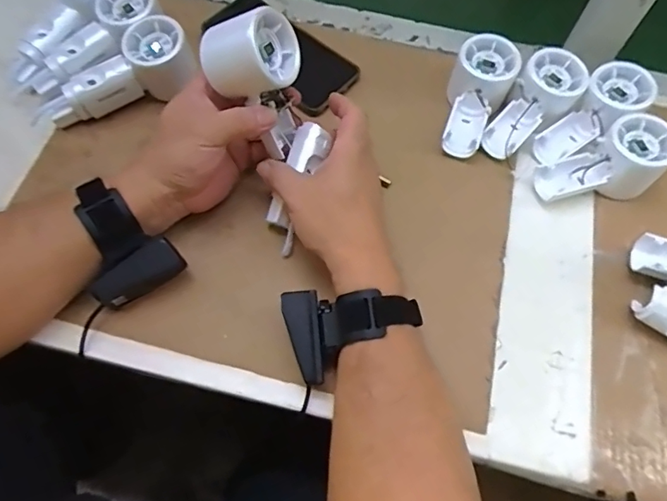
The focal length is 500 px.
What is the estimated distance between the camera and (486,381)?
15.93 inches

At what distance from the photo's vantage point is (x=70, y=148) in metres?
0.477

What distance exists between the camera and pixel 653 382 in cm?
41.2

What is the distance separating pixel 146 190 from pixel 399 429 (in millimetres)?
257

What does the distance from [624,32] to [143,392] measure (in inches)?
25.72

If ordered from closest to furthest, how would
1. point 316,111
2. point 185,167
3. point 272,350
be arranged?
point 185,167 < point 272,350 < point 316,111

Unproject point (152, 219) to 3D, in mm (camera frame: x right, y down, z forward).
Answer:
(-148, -26, 407)

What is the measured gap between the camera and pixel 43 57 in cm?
48.1

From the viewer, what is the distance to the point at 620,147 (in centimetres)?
44.8

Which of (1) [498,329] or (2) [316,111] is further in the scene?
(2) [316,111]

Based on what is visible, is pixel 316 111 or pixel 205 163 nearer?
pixel 205 163

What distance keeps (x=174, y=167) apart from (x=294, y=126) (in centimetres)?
11.6

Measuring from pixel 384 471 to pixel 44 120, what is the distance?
0.437 meters

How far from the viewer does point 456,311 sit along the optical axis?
41.6 centimetres

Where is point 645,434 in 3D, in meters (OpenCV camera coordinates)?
(0.241, 0.143, 0.392)

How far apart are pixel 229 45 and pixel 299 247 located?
173 millimetres

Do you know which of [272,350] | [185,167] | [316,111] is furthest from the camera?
[316,111]

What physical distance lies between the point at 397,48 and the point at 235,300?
334mm

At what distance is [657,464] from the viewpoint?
0.382 meters

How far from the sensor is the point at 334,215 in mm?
386

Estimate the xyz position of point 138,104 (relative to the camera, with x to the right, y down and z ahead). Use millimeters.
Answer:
(-195, -146, 497)

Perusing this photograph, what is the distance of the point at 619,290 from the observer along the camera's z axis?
0.441 metres
